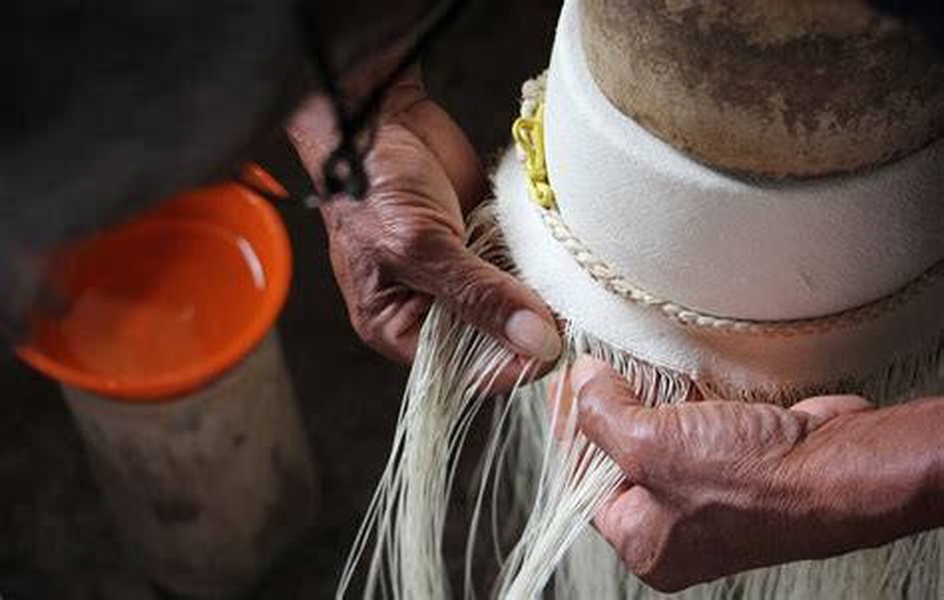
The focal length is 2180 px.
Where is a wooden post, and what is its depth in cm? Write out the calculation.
Position in the image: (206, 475)
Opposite edges: (122, 537), (295, 405)
Size in pixels = sqrt((295 - 122)^2 + (537 - 405)^2) = 218 px
Physical size: about 16.6 cm
Distance from the camera = focal length * physical size / size in pixels = 2180 * 16.6 / 218 = 166.0 cm
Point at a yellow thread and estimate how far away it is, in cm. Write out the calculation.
Position in the image: (534, 158)
Opposite edges: (526, 118), (544, 208)
Size in pixels = sqrt((544 - 526)^2 + (208 - 118)^2) = 92 px
Physical size: about 5.0 cm
Distance from the camera = focal length * physical size / size in pixels = 2180 * 5.0 / 92 = 118.5 cm
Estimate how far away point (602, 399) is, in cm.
114.6
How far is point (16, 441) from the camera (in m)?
1.825
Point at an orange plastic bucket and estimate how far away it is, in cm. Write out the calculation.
Position in the image: (166, 296)
Opposite edges: (42, 371), (283, 226)
Size in pixels = sqrt((283 - 42)^2 + (371 - 226)^2) = 281 px
Physical size: about 20.5 cm
Distance from the camera = focal length * physical size / size in pixels = 2180 * 20.5 / 281 = 159.0 cm
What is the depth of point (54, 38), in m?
0.709
